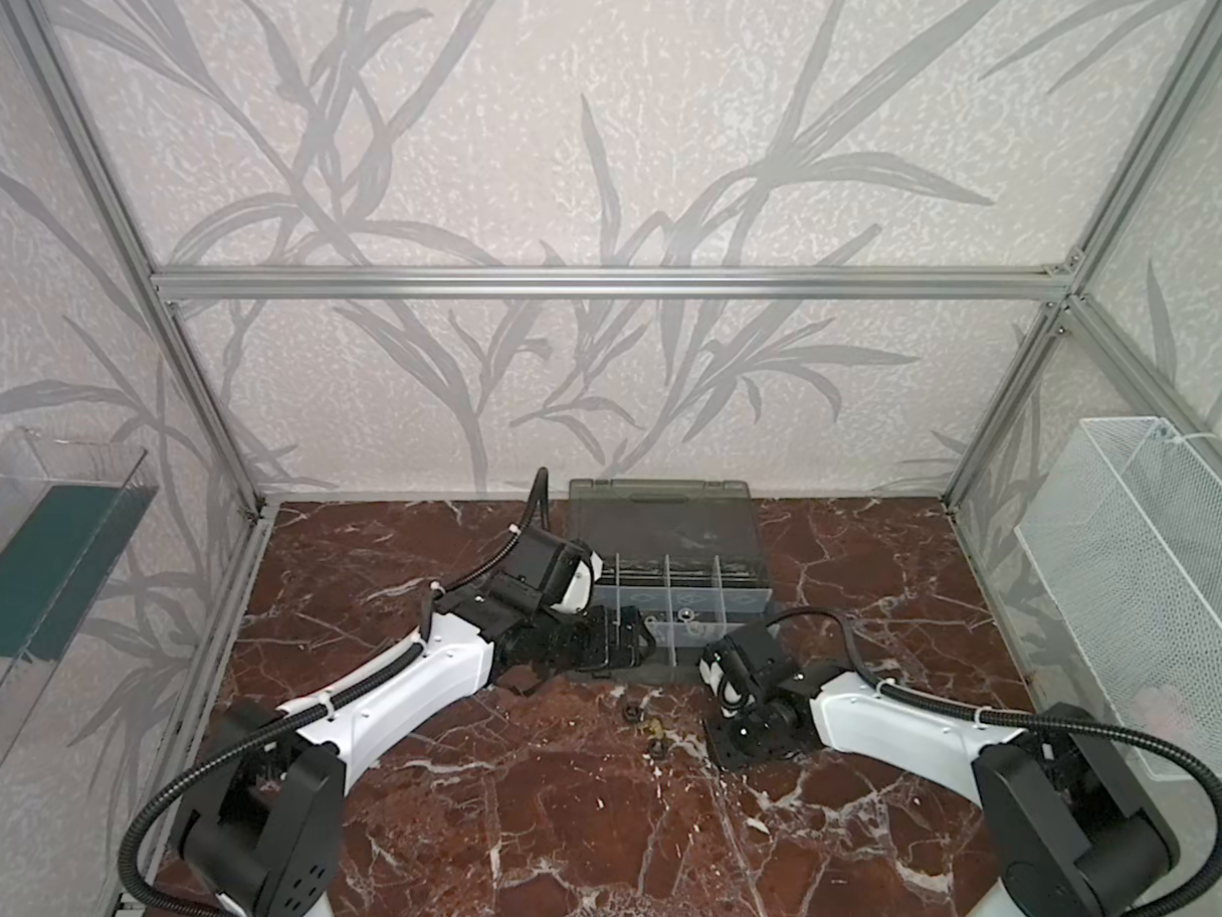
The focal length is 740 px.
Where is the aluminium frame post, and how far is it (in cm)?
(1002, 408), 111.4 cm
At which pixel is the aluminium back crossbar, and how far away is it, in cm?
(1001, 284), 96.9 cm
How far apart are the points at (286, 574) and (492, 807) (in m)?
0.506
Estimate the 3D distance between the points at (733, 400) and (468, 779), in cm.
68.3
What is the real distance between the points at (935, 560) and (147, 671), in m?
1.167
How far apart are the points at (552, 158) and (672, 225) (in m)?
0.171
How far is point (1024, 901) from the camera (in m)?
0.497
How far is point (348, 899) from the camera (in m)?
0.838
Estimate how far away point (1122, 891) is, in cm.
46.4
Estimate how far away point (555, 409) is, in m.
1.158
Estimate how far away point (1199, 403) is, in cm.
80.9
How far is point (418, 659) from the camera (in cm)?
57.1
